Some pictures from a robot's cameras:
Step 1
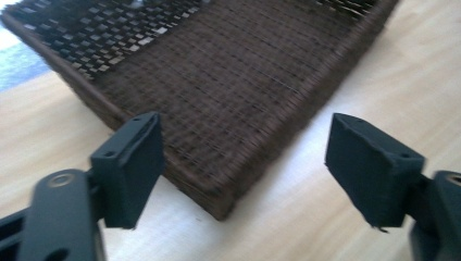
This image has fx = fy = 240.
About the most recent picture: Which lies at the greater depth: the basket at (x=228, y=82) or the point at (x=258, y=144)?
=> basket at (x=228, y=82)
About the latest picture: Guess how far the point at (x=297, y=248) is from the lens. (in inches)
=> 9.1
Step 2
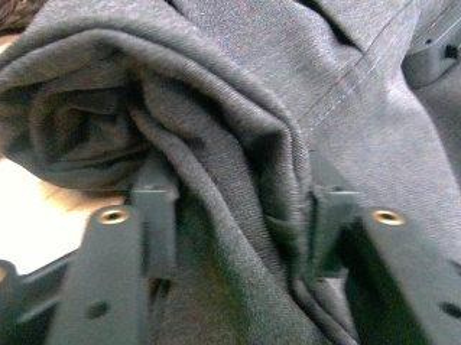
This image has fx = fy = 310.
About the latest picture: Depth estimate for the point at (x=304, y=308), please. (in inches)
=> 3.1
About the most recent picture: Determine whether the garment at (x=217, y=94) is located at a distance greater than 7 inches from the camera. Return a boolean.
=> false
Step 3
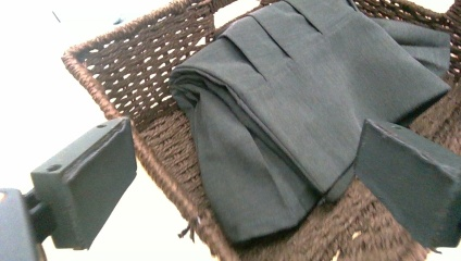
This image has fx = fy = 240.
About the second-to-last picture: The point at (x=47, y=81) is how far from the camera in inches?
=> 2.8
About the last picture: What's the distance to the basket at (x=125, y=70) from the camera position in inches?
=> 9.2
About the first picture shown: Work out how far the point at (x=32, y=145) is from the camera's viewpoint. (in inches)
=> 11.1
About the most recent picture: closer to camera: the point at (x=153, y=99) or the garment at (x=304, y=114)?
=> garment at (x=304, y=114)
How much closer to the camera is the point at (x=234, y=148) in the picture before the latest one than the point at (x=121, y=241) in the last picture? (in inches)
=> 5.9
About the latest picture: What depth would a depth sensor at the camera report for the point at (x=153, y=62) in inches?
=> 9.9
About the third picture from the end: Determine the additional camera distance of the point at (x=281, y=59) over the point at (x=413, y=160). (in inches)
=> 10.7
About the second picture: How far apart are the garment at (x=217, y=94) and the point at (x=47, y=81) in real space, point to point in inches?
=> 1.6
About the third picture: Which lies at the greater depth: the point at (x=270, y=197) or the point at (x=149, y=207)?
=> point at (x=149, y=207)
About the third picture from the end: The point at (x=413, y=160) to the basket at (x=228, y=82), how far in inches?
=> 10.6
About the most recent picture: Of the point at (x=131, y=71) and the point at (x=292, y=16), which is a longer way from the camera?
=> point at (x=292, y=16)
